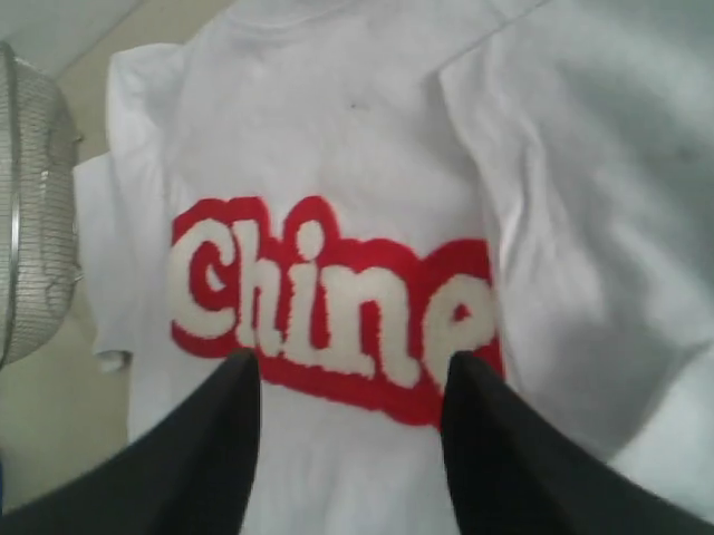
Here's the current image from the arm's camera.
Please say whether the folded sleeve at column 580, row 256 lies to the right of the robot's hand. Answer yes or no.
Yes

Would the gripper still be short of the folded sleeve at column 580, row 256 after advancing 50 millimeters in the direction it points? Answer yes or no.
No

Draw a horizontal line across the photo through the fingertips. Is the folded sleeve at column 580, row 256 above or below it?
Above

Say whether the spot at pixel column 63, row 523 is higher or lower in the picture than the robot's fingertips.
Lower

